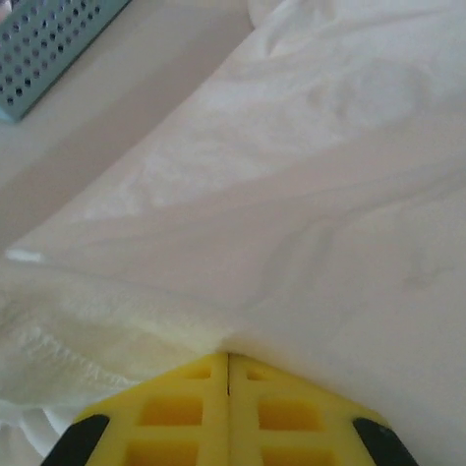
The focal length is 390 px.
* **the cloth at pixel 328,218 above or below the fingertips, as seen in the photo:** above
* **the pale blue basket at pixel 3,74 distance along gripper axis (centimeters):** 36.9
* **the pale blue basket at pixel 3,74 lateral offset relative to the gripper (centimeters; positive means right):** -24.1
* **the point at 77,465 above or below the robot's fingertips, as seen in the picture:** below
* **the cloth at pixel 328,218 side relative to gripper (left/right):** right
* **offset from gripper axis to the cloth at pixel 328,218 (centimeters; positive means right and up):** [6.4, -3.0]
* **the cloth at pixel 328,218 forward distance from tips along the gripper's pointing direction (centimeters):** 15.9
